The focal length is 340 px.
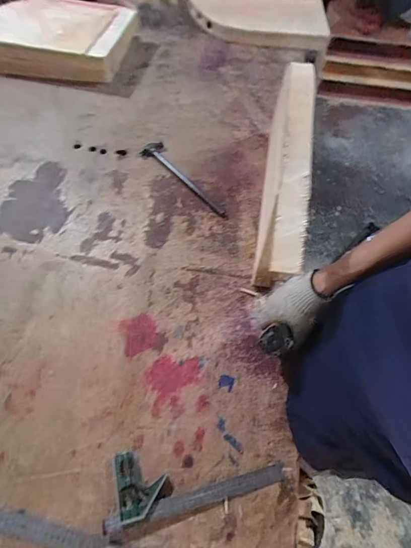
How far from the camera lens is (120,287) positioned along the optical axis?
2.365 ft

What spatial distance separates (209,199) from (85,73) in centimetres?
55.0

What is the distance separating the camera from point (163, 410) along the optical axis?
0.61m

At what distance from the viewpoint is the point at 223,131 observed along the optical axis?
0.89 m

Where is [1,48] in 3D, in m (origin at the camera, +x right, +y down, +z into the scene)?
(-0.594, -0.656, 0.983)

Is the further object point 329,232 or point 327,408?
point 329,232

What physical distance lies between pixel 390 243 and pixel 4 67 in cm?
118.6

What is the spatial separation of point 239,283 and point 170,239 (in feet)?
0.61

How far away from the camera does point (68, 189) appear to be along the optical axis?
843 millimetres

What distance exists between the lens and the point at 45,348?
0.65 meters

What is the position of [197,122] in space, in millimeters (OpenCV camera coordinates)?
(-23, -414, 922)

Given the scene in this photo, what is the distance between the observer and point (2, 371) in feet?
2.08

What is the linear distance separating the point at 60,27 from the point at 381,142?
4.891 ft

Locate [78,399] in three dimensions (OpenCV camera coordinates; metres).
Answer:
(-0.230, 0.228, 0.612)

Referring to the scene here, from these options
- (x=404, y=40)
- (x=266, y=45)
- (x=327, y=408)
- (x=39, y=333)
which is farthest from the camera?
(x=404, y=40)

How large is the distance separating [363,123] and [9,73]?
153.9cm

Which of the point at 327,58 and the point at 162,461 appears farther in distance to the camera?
the point at 327,58

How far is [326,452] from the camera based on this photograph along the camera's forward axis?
0.48 meters

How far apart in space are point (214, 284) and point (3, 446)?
1.557 feet

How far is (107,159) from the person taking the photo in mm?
878

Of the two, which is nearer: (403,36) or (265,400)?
(265,400)

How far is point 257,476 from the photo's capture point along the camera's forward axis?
22.00 inches

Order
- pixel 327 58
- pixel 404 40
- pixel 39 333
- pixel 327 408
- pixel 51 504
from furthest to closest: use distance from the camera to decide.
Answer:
1. pixel 404 40
2. pixel 327 58
3. pixel 39 333
4. pixel 51 504
5. pixel 327 408
